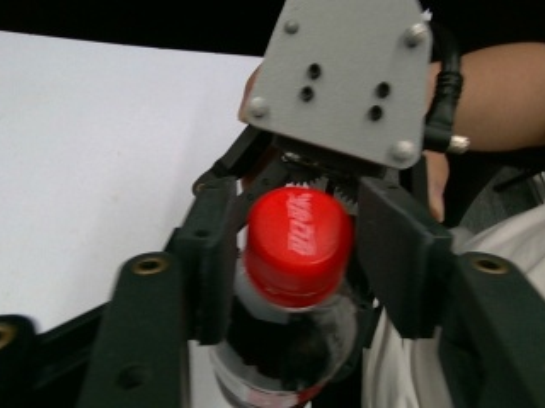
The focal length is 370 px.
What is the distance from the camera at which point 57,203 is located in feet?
1.115

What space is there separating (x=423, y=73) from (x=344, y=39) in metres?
0.032

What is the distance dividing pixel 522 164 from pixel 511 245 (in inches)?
5.73

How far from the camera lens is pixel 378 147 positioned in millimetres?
144

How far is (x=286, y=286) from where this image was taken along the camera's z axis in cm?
9.4

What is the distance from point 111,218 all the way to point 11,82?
237mm

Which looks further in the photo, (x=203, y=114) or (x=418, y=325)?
(x=203, y=114)

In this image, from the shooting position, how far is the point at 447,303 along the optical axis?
0.256 ft

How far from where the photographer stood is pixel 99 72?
0.451 meters

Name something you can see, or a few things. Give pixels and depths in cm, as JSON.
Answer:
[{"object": "cap", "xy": [298, 243], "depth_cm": 9.5}]

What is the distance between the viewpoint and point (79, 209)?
33.8 centimetres

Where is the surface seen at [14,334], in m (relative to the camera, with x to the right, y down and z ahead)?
(-0.043, 0.022, 0.061)

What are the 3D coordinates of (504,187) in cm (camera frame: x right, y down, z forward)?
(73.8, -5.1, 116.1)

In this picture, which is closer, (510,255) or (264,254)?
(264,254)

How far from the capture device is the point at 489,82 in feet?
1.068

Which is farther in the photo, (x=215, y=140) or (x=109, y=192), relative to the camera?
(x=215, y=140)

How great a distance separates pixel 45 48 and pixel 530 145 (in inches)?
22.66

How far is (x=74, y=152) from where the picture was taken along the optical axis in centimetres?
37.6
